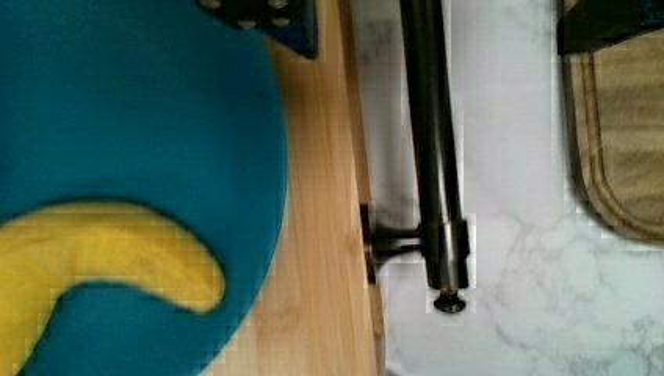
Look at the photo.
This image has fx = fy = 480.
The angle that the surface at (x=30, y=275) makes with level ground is 38 deg.
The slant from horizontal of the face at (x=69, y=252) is 17 deg.
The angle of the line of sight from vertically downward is 8 deg.
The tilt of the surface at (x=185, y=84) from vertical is 78 deg.
